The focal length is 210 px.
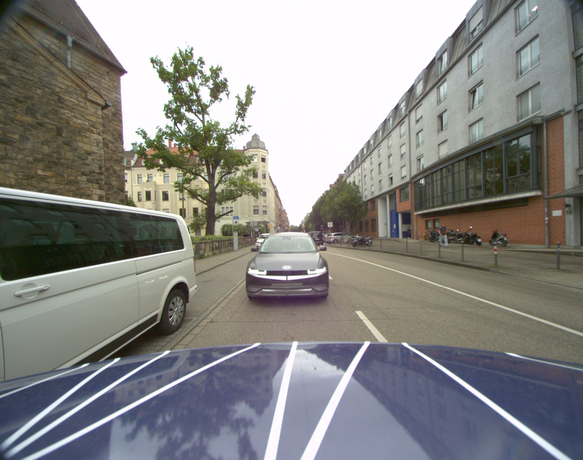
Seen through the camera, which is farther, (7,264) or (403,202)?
(403,202)

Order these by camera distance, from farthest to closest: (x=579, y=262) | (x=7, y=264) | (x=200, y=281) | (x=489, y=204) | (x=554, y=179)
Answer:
(x=489, y=204)
(x=554, y=179)
(x=579, y=262)
(x=200, y=281)
(x=7, y=264)

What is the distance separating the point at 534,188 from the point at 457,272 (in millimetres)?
13058

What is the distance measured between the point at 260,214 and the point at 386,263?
33783 millimetres

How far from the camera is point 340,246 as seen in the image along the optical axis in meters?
23.5

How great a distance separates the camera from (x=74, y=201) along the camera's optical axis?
7816 millimetres

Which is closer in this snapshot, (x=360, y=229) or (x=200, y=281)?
(x=200, y=281)

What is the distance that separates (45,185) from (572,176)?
2268cm

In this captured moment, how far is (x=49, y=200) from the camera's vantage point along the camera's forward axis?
729cm

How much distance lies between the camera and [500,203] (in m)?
14.4

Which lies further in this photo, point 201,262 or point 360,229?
point 360,229

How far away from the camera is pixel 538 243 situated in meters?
12.1

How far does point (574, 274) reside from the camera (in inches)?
265

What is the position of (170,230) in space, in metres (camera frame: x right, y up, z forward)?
(-2.05, -0.01, 3.67)

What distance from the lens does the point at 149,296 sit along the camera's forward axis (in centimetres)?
281

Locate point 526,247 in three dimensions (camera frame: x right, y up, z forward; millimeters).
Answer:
(14454, -1078, 12758)

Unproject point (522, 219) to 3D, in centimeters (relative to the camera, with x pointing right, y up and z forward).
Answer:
(1442, 66, 1297)

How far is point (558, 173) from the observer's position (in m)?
11.1

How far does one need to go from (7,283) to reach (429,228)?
88.8ft

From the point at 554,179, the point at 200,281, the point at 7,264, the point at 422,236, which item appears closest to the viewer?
the point at 7,264

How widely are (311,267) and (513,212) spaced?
655 inches

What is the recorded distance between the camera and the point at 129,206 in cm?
1591

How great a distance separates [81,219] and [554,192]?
1892 cm
